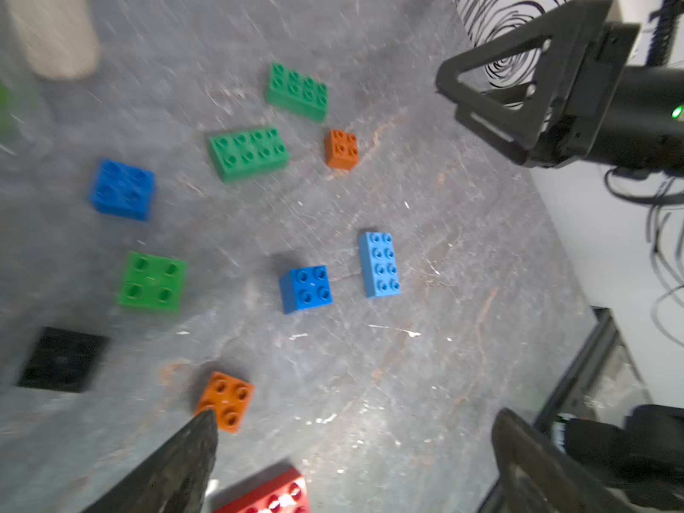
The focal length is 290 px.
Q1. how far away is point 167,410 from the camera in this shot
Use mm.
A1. Estimated at 206 mm.

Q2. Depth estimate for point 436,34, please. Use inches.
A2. That's 20 in.

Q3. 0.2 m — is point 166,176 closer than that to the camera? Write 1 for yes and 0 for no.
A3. 0

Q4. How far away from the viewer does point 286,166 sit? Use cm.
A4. About 30 cm from the camera.

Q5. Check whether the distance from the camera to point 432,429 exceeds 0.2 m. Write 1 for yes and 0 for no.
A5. 1

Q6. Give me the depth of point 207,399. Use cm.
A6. Close to 20 cm.

